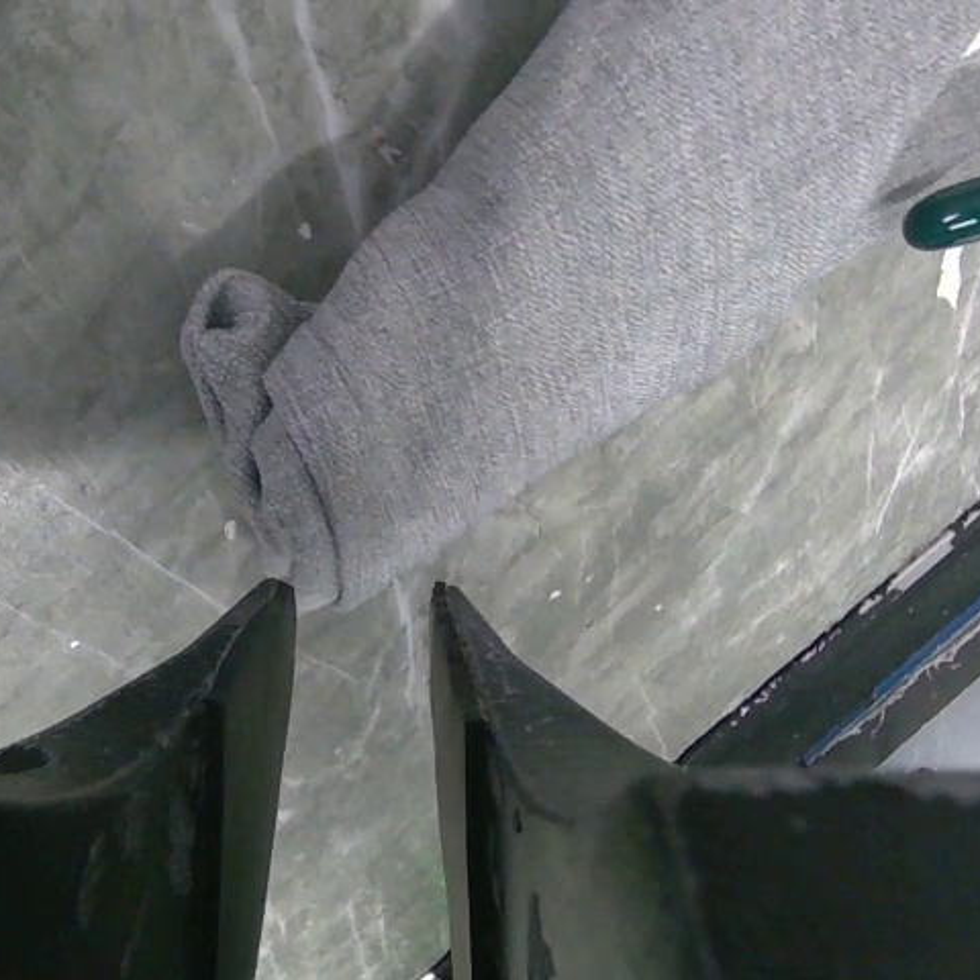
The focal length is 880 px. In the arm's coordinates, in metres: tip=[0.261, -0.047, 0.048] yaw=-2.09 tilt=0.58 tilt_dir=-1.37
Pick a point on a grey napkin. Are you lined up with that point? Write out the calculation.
Grey napkin: pixel (707, 141)
Where the gripper would land: (320, 546)
Offset right in the picture: about 0.069 m
Offset up in the picture: about 0.068 m
Picture right, in the arm's axes = (cos(yaw), sin(yaw)) = (cos(-2.09), sin(-2.09)) = (-0.496, -0.868)
Picture up, in the arm's axes = (-sin(yaw), cos(yaw)) = (0.868, -0.496)
Move = offset right * picture right + offset up * picture up = 0.069 * (-0.496, -0.868) + 0.068 * (0.868, -0.496) = (0.025, -0.094) m
Goal = tip + move = (0.261, -0.047) + (0.025, -0.094) = (0.286, -0.141) m
Length of the move = sqrt(0.025^2 + (-0.094)^2) = 0.097 m
Lined up (within 0.02 m)? 0.097 >= 0.02, so no
